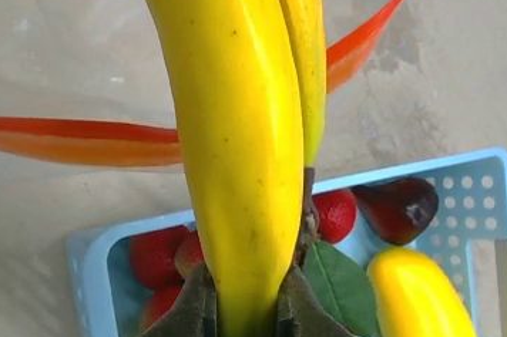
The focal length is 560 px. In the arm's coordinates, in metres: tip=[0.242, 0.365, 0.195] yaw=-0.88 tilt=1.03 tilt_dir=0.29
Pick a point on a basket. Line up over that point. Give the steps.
Basket: pixel (476, 182)
Spot straight below the gripper: (74, 249)
Error right in the image ≈ 0.261 m
Error up in the image ≈ 0.040 m
Image right, in the arm's axes = (cos(yaw), sin(yaw)) = (cos(-0.88), sin(-0.88)) = (0.637, -0.771)
Image up, in the arm's axes = (-sin(yaw), cos(yaw)) = (0.771, 0.637)
Move = error right * image right + error up * image up = 0.261 * (0.637, -0.771) + 0.040 * (0.771, 0.637) = (0.197, -0.176) m
New position = tip + move = (0.242, 0.365) + (0.197, -0.176) = (0.439, 0.189) m
Length of the move = sqrt(0.197^2 + (-0.176)^2) = 0.264 m
Lined up already (within 0.02 m)? 0.264 >= 0.02, so no
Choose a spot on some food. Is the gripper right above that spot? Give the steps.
Food: pixel (400, 208)
Spot straight below the gripper: (74, 249)
Error right in the image ≈ 0.212 m
Error up in the image ≈ 0.023 m
Image right, in the arm's axes = (cos(yaw), sin(yaw)) = (cos(-0.88), sin(-0.88)) = (0.637, -0.771)
Image up, in the arm's axes = (-sin(yaw), cos(yaw)) = (0.771, 0.637)
Move = error right * image right + error up * image up = 0.212 * (0.637, -0.771) + 0.023 * (0.771, 0.637) = (0.153, -0.149) m
New position = tip + move = (0.242, 0.365) + (0.153, -0.149) = (0.395, 0.216) m
Length of the move = sqrt(0.153^2 + (-0.149)^2) = 0.214 m
Lined up (within 0.02 m)? 0.214 >= 0.02, so no
